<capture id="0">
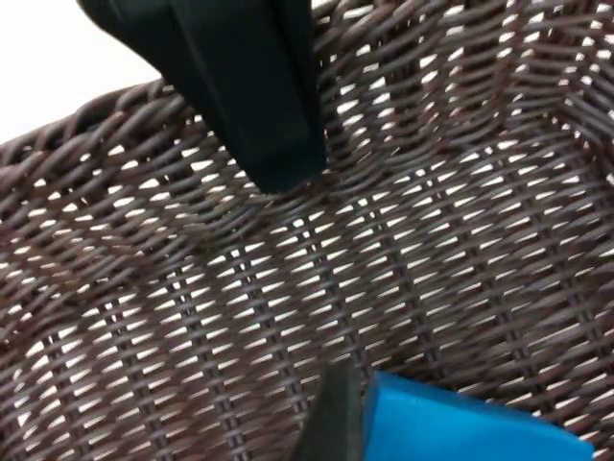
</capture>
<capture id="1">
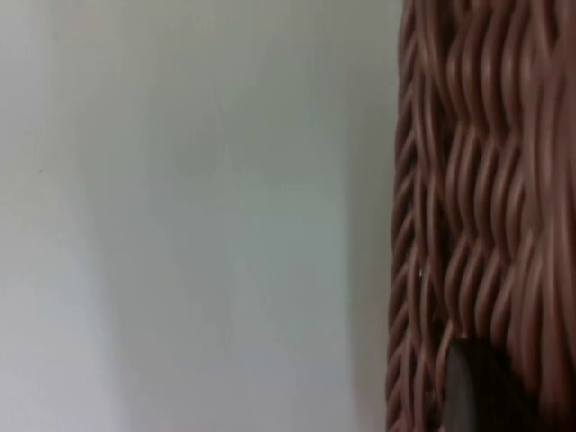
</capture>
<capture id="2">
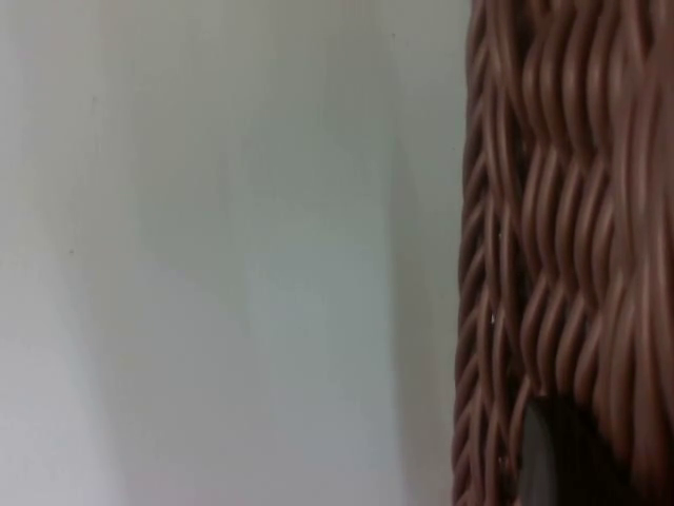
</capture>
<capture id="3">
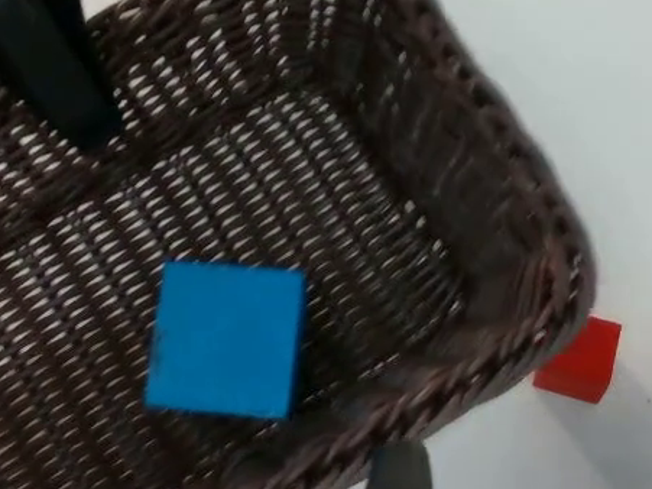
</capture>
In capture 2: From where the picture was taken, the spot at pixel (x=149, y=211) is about 18.9 centimeters away.
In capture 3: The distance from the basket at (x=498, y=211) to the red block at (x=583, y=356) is 8.4 centimeters.
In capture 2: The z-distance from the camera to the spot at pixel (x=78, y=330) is 18.4 centimeters.
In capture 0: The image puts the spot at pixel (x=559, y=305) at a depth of 21.6 centimeters.
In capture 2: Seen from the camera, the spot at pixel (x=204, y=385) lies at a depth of 20.6 centimeters.
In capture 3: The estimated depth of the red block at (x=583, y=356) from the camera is 36.9 centimeters.
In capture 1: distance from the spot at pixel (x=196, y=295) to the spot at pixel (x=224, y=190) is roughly 4.1 centimeters
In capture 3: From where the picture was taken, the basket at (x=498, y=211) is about 32.9 centimeters away.
